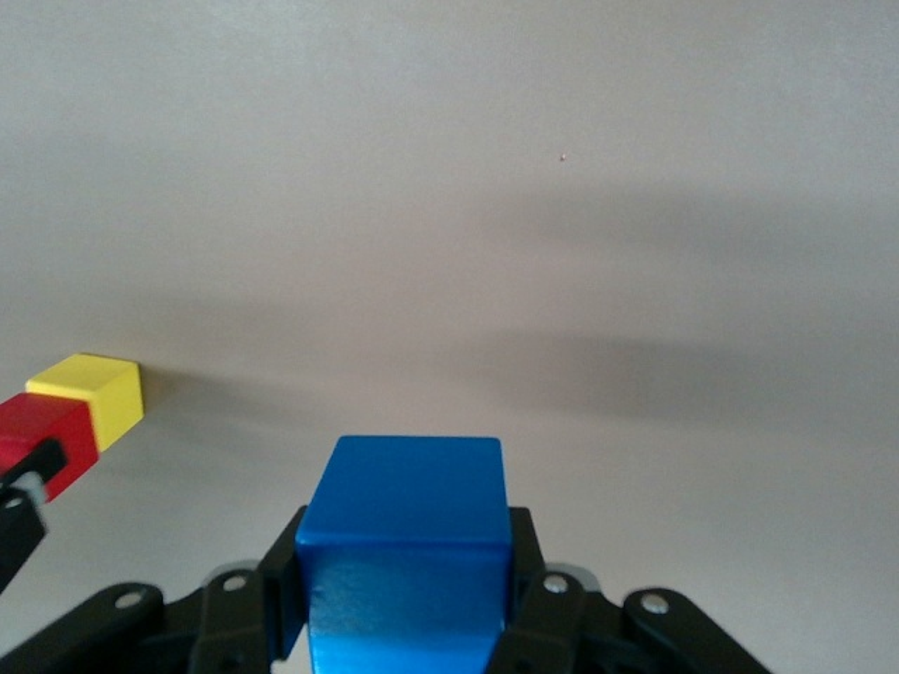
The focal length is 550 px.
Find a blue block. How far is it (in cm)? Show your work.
Pixel: (403, 537)
Opposite edges: (298, 555), (510, 555)
Span in pixels = 510 − 298 = 212 px
Actual span ≈ 4.9 cm
Depth = focal length × actual span / span in pixels = 550 × 4.9 / 212 = 12.7 cm
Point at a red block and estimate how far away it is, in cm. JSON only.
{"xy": [33, 417], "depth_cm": 34.0}
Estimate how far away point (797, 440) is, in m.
0.39
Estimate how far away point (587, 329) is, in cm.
36.6
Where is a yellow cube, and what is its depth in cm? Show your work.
Pixel: (104, 382)
Opposite edges: (62, 361), (136, 421)
Span in pixels = √((136 − 62)² + (421 − 361)²) = 95 px
Actual span ≈ 6.6 cm
Depth = focal length × actual span / span in pixels = 550 × 6.6 / 95 = 38.2 cm
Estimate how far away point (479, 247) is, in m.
0.35
